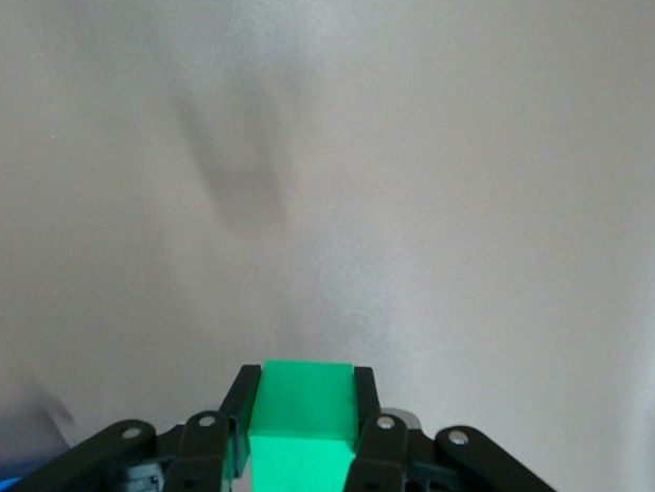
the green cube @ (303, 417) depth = 131 millimetres
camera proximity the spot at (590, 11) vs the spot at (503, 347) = the spot at (590, 11)
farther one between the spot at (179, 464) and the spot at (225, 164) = the spot at (225, 164)
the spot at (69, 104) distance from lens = 216 millimetres
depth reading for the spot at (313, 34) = 209 millimetres
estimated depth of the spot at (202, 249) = 245 millimetres
